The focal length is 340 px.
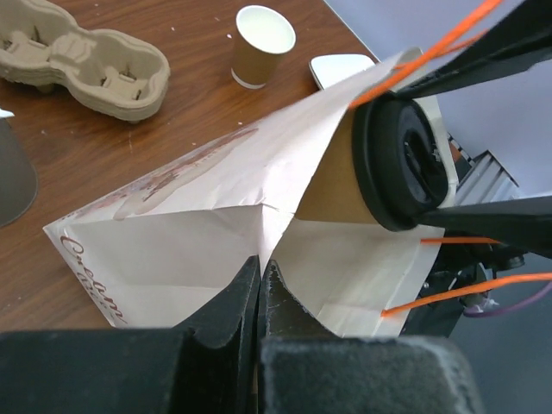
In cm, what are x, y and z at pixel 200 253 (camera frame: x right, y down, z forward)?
(-4.1, 2.2, 17.1)

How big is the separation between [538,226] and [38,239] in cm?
43.0

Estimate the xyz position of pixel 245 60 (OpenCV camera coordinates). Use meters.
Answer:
(-0.053, -0.218, 0.490)

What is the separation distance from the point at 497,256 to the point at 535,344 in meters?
0.251

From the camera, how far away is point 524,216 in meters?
0.141

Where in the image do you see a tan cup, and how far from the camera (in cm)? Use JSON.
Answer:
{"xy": [333, 185], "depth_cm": 19.6}

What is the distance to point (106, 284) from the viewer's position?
0.804 feet

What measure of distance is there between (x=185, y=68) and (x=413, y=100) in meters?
0.418

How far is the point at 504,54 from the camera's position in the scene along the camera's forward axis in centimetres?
13.6

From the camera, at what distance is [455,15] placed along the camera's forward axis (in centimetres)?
61.8

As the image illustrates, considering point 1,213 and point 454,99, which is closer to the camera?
point 1,213

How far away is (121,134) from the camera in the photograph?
437 millimetres

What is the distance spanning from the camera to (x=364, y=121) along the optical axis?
178 mm

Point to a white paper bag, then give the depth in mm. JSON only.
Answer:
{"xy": [172, 250], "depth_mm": 184}

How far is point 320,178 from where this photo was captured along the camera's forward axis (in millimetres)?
199

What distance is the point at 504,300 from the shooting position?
1.863 feet

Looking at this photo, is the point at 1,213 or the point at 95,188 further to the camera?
the point at 95,188

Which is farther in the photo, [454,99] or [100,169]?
[454,99]

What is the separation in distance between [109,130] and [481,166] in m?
0.690
